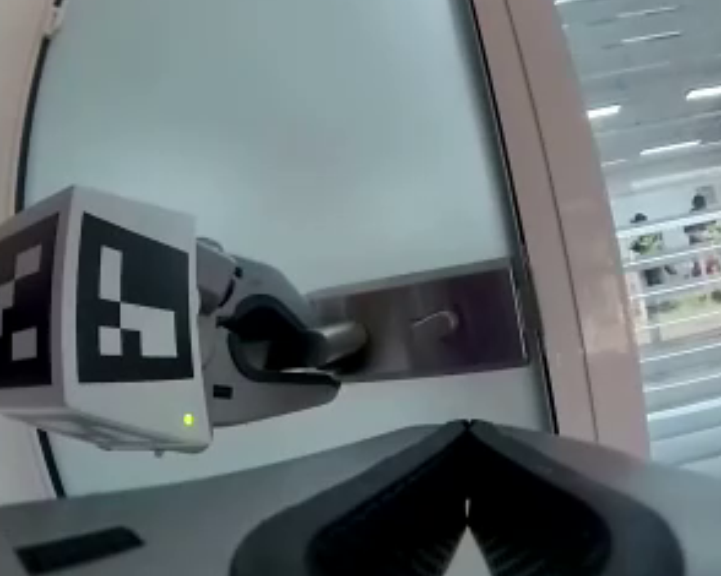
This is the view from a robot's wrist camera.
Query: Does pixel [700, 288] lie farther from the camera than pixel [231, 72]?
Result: nope
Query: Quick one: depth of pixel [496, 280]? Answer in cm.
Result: 20.7 cm
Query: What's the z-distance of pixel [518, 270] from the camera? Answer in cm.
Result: 20.5 cm
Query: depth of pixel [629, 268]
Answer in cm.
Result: 18.5 cm
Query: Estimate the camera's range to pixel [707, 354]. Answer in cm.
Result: 16.7 cm
